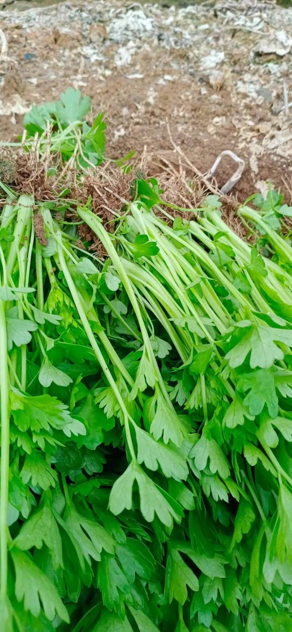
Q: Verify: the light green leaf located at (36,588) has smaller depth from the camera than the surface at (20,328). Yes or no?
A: Yes
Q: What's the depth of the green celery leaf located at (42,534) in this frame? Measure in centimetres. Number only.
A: 38.4
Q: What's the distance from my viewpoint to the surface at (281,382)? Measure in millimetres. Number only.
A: 425
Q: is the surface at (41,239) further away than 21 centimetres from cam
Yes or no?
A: Yes
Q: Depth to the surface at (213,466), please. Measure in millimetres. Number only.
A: 425
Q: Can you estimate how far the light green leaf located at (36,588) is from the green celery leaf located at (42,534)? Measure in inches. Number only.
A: 1.7
